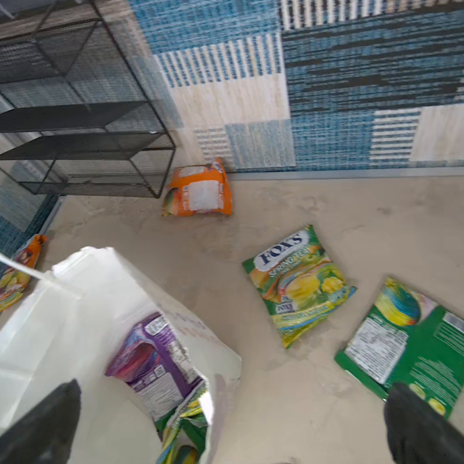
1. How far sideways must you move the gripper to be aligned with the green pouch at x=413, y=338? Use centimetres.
24.2 centimeters right
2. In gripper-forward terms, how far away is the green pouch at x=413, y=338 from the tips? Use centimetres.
24.1 centimeters
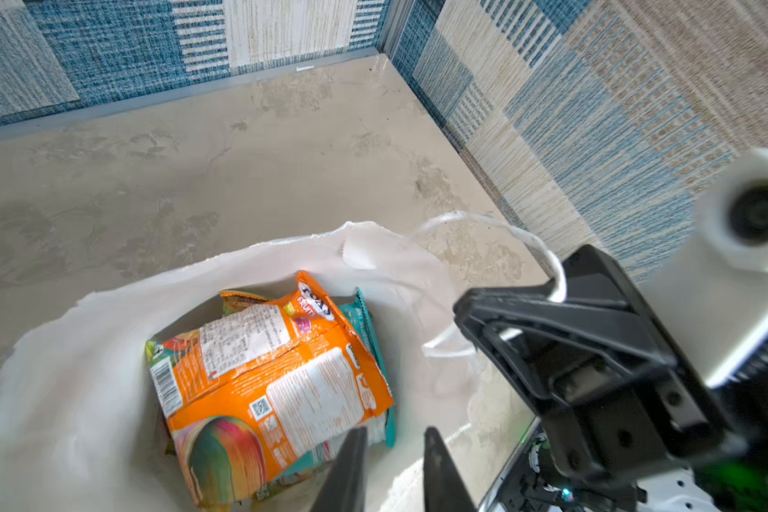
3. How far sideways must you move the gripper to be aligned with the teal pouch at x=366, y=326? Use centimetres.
2.3 centimeters left
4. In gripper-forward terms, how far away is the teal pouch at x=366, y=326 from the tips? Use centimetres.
17.6 centimeters
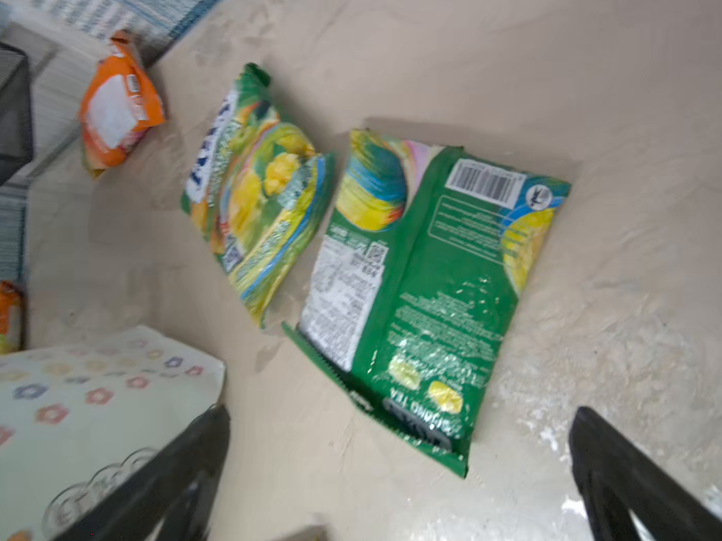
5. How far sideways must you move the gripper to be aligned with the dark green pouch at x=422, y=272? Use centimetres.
1.5 centimeters right
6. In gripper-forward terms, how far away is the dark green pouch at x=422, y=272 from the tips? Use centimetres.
9.6 centimeters
